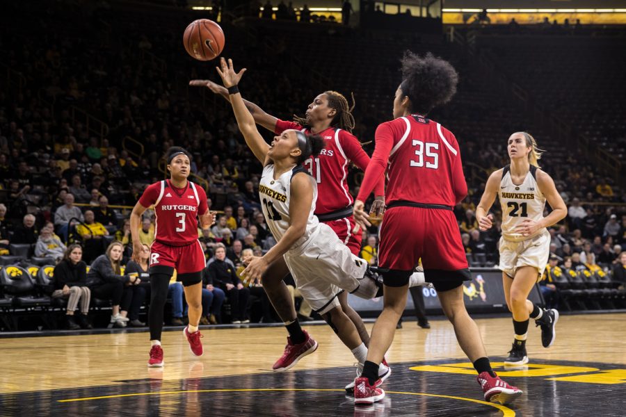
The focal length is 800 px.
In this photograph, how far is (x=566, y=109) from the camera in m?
29.5

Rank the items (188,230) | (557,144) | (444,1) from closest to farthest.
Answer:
(188,230) < (557,144) < (444,1)

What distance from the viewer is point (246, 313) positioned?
42.5 ft

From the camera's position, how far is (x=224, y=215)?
15.1 metres

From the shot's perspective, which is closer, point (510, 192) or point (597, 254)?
point (510, 192)

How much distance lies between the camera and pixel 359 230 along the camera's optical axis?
5371mm

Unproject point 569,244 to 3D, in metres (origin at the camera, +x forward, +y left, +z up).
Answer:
(18.62, -5.93, -0.85)

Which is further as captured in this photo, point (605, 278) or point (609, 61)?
point (609, 61)

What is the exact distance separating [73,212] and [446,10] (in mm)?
25778

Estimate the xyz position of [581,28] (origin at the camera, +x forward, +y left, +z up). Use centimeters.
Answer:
(3394, -1134, 761)

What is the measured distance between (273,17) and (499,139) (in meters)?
9.53

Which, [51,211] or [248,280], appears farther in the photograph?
[51,211]

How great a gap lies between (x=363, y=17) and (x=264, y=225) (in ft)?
61.4

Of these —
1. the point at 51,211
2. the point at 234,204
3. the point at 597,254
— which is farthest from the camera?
the point at 597,254

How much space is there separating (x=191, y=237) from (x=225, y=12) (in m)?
22.9

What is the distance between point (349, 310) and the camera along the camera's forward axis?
563 centimetres

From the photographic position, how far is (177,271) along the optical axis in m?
7.22

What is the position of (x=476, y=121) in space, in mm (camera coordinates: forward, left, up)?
(27953, -5668, 3033)

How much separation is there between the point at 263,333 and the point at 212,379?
201 inches

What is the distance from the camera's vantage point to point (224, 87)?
565 centimetres

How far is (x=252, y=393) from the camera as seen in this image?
5004 millimetres

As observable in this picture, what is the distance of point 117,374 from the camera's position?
6.10 m

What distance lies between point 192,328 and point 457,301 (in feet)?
10.6
